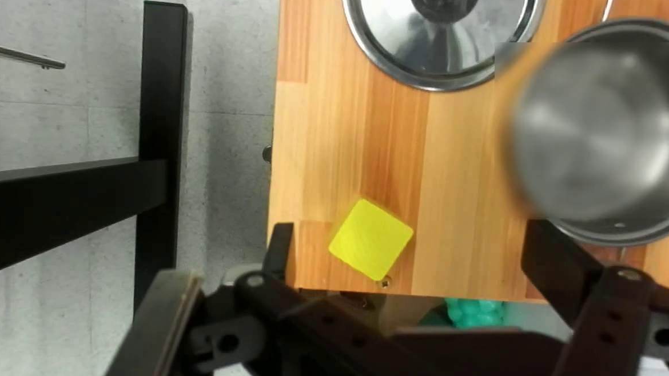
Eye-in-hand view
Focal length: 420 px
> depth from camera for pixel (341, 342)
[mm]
Pixel (341, 342) sits 86 millimetres from the camera.
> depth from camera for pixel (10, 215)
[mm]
Pixel (10, 215) sits 403 millimetres from the camera.
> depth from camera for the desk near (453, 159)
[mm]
The desk near (453, 159) sits 228 millimetres from the camera.
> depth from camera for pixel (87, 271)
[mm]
Pixel (87, 271) sits 800 millimetres from the camera.
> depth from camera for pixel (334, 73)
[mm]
Pixel (334, 73) sits 218 millimetres from the camera.
